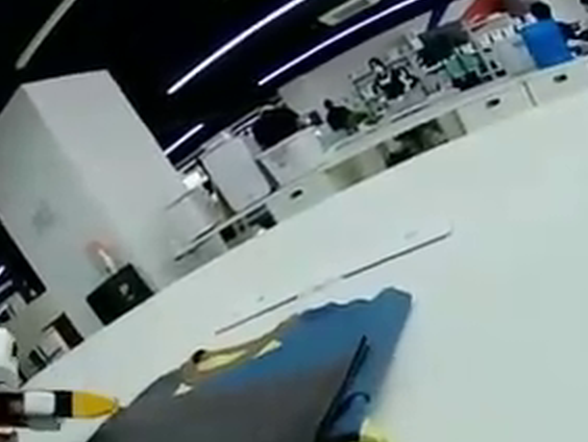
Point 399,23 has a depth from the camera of 6.17 m.
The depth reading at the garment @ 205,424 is 0.27 m.
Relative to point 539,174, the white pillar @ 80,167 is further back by 2.31 m.
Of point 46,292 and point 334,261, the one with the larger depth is point 46,292.
